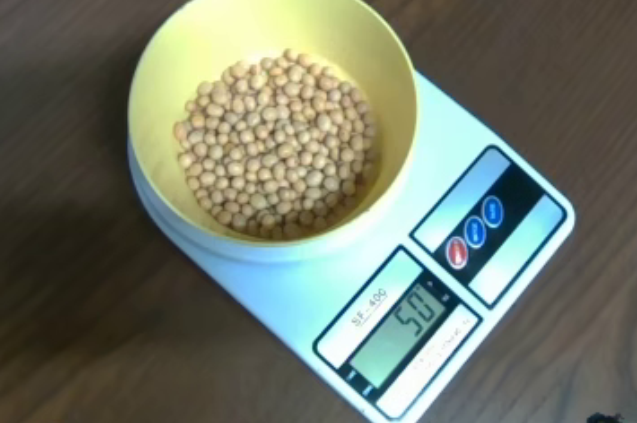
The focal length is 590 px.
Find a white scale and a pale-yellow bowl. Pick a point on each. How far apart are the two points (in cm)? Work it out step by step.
White scale: pixel (384, 309), depth ≈ 28.5 cm
Pale-yellow bowl: pixel (261, 15), depth ≈ 26.8 cm
Offset across the image ≈ 14.9 cm
Depth offset = 28.5 - 26.8 = 1.7 cm
Total distance = √(offset across the image² + depth offset²) = √(14.9² + 1.7²) = 15.0 cm
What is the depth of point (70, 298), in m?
0.301
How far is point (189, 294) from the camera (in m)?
0.303
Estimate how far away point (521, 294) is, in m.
0.308
